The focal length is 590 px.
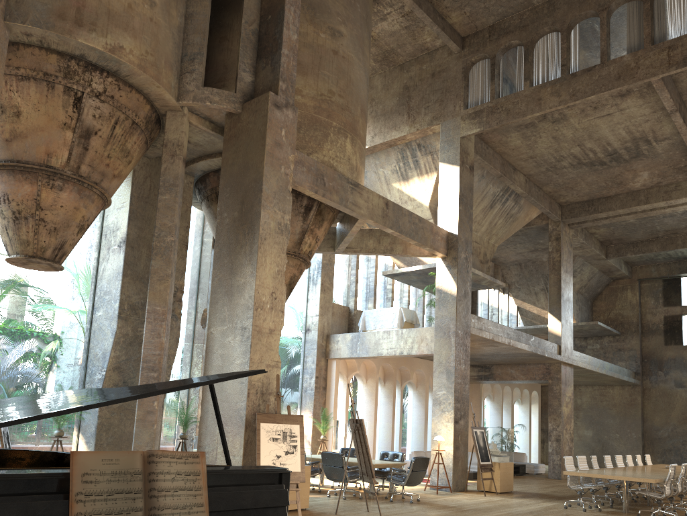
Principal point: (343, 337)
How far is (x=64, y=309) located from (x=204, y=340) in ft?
109

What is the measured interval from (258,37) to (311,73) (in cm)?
192

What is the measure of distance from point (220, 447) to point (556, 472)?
558 inches

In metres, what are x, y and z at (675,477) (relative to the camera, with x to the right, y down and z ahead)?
(6.51, 2.73, 11.54)

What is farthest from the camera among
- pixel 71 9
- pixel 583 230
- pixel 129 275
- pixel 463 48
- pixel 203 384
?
pixel 583 230

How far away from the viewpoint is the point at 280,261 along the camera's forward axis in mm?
9100

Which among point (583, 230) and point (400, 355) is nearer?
point (400, 355)

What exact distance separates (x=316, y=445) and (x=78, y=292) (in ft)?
116

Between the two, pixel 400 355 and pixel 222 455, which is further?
pixel 400 355

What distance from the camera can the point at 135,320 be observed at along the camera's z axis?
36.3ft

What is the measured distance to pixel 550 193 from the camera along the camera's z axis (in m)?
19.6

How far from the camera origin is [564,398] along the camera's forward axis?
1987cm

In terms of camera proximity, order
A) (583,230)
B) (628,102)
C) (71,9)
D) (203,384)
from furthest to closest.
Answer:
1. (583,230)
2. (628,102)
3. (71,9)
4. (203,384)

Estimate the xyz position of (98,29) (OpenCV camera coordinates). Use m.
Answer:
(-3.36, -4.22, 8.08)

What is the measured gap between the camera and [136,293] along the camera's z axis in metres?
11.1

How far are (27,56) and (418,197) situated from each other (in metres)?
11.2

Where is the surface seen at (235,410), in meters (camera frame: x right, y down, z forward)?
(-1.57, 1.05, 8.58)

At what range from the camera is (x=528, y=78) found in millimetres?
13954

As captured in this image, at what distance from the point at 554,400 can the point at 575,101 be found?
1011 centimetres

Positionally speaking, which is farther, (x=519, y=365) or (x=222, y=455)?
(x=519, y=365)

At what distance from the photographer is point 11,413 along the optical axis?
66.3 inches

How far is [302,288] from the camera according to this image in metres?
64.1

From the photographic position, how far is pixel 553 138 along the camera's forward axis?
16.0 meters
